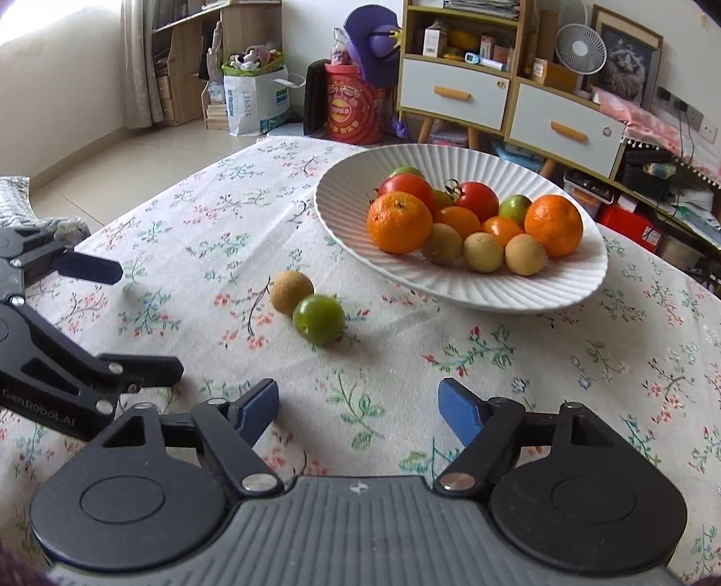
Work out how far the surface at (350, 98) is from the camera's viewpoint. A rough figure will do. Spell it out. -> one hundred ten centimetres
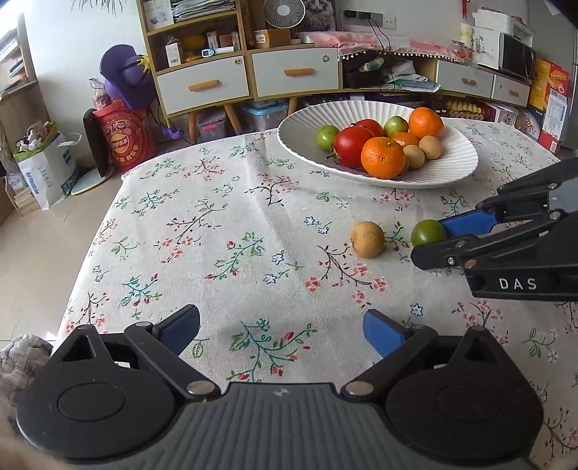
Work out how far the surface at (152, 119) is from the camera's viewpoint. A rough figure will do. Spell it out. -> one hundred seven centimetres
